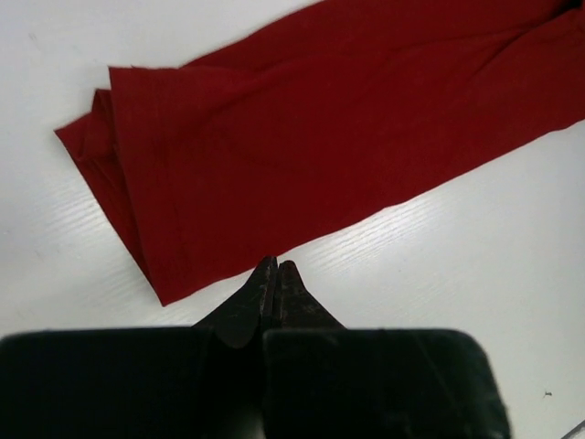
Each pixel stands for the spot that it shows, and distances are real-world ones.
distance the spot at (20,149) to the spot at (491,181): 0.38 meters
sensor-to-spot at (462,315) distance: 0.35 meters
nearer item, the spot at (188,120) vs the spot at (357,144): the spot at (188,120)
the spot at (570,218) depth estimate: 0.38 meters
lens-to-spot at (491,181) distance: 0.34 meters
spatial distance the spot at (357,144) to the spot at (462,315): 0.20 meters
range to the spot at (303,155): 0.28 meters
